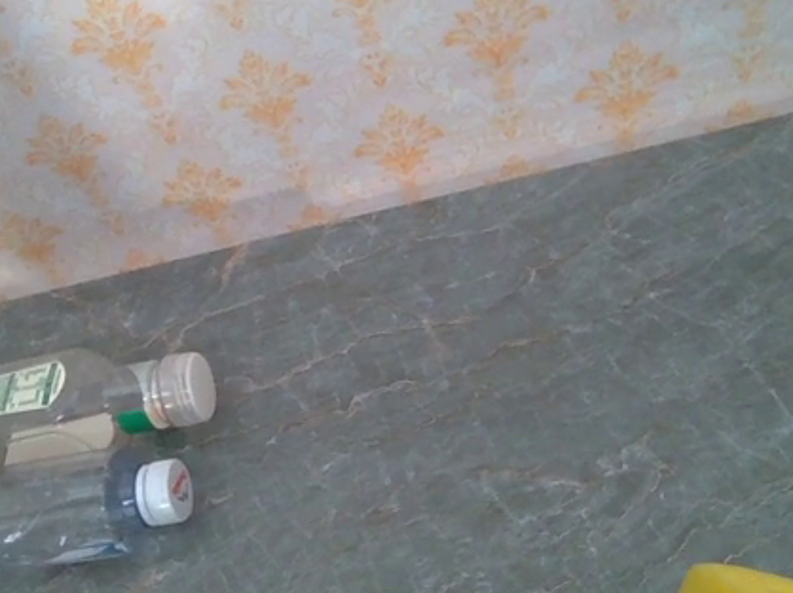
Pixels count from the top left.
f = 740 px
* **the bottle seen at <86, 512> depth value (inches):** 14.4
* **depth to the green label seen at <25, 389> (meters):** 0.416
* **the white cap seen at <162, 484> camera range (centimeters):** 36.7
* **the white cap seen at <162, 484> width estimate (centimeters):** 3.1
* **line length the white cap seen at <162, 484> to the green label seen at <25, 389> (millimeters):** 108
